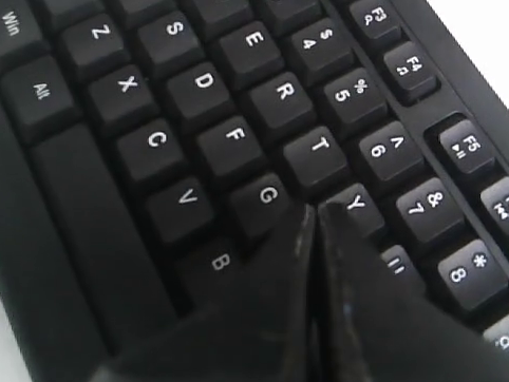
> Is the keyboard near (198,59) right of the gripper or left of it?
Left
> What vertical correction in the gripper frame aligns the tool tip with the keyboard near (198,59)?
Up: 1.5 in
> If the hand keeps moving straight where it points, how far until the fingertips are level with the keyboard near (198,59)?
1.9 in
